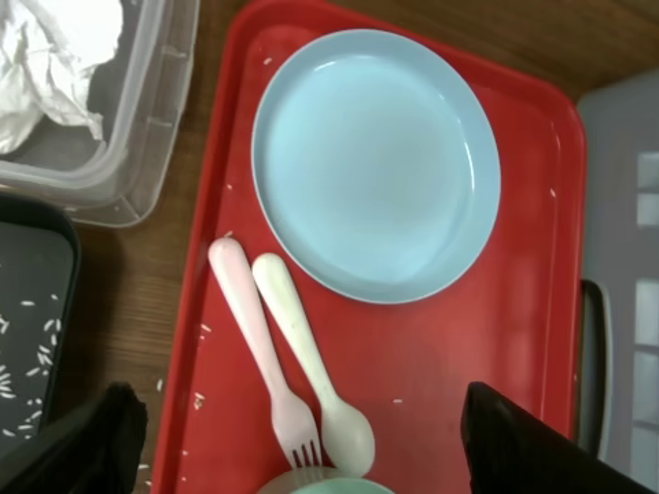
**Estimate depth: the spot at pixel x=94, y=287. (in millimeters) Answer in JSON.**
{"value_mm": 248}

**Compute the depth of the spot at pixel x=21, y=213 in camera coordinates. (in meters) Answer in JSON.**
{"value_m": 0.230}

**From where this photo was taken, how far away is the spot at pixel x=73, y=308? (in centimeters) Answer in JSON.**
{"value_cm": 24.3}

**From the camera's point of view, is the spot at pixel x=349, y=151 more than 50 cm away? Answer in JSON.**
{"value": false}

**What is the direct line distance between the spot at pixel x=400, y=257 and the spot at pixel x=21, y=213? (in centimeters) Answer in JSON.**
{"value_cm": 23.4}

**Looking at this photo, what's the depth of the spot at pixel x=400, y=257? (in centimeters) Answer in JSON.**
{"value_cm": 31.6}

